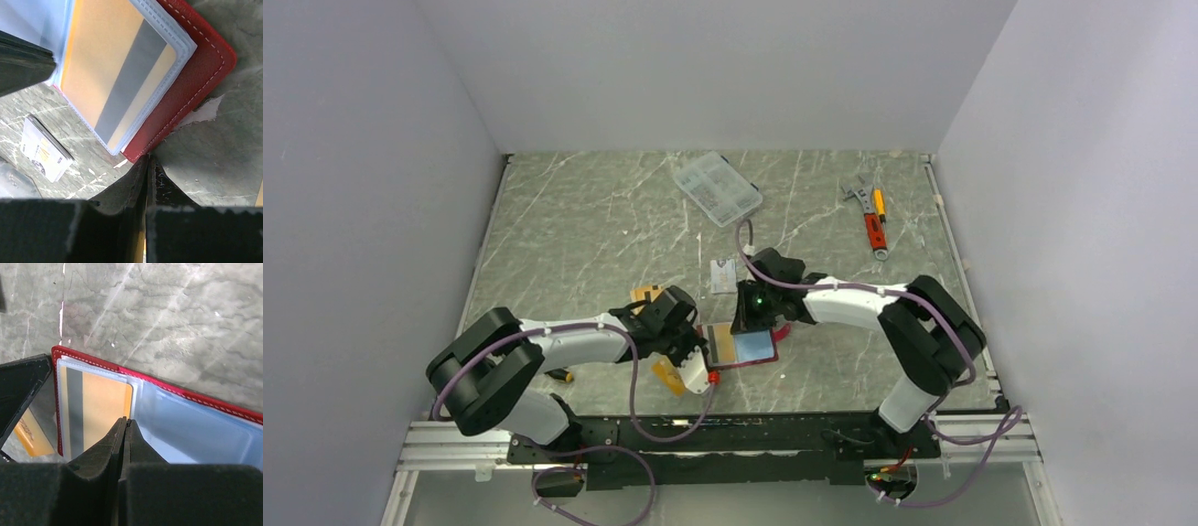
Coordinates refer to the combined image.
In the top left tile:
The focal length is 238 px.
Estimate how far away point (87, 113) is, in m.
0.149
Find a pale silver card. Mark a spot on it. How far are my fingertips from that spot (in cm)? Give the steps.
Where the fingertips would meet: at (149, 161), depth ≈ 14.9 cm
Pale silver card: at (45, 149), depth ≈ 23.1 cm
Ahead = object depth - fingertip depth = 23.1 - 14.9 = 8.2 cm
Right of the fingertips ≈ -10.6 cm
Down from the fingertips ≈ -0.1 cm
Distance = √(ahead² + right² + down²) = √(8.2² + (-10.6)² + (-0.1)²) = 13.4 cm
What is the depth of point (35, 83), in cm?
13.4
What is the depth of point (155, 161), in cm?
13.1
